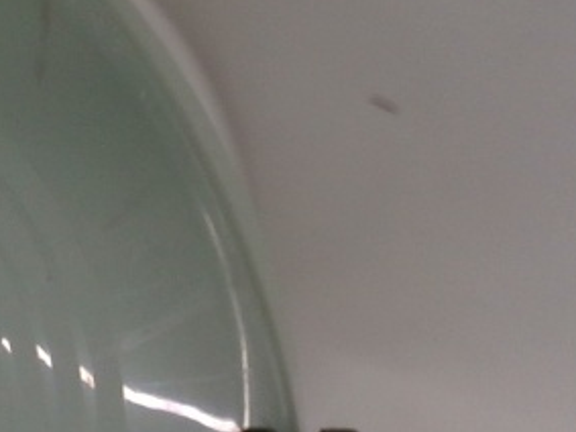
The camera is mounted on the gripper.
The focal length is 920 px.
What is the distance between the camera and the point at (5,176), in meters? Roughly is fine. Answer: 0.14
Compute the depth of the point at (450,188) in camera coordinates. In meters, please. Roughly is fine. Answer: 0.23
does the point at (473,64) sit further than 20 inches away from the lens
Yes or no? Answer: no
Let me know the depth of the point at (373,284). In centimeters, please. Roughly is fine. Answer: 23
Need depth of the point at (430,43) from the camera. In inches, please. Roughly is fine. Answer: 9
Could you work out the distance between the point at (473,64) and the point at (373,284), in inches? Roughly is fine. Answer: 2
